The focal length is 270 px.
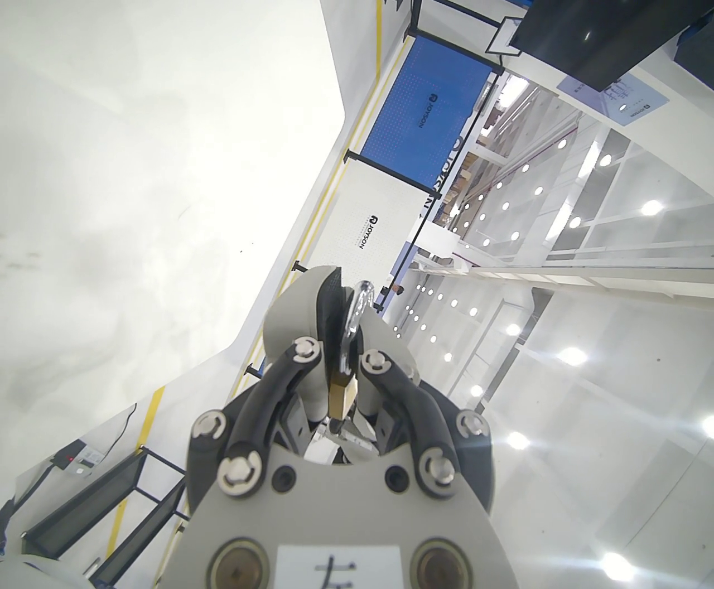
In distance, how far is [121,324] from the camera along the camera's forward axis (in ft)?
0.913

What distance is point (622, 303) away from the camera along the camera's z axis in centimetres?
326.6

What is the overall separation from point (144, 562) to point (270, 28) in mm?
4656

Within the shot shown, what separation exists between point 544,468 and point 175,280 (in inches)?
183.55

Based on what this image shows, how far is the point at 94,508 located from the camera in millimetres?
1391

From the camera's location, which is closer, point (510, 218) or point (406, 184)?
point (406, 184)

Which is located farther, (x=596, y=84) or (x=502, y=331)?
(x=502, y=331)

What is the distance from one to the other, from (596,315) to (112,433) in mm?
5186

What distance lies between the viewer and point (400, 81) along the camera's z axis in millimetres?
2771

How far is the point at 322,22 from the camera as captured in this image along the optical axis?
0.315m

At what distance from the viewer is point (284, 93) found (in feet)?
1.079

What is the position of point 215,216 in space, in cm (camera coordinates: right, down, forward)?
(-16.7, -10.1, 33.4)

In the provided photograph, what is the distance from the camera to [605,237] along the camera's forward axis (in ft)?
11.295

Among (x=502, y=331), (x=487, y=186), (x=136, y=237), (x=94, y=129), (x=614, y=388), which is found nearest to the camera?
(x=94, y=129)

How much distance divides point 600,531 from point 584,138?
16.998ft

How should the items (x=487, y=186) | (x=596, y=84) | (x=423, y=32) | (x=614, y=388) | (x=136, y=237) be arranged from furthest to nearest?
1. (x=487, y=186)
2. (x=614, y=388)
3. (x=423, y=32)
4. (x=596, y=84)
5. (x=136, y=237)

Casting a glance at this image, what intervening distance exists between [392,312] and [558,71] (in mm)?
5242

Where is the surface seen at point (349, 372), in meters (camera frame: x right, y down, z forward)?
(0.001, 0.034, 0.116)

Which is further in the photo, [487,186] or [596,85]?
[487,186]

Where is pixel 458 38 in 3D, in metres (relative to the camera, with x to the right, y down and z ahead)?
(1.096, -2.514, 2.441)

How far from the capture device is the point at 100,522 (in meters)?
1.613

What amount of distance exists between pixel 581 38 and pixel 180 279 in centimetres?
273.4

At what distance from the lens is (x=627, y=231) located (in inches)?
125.36
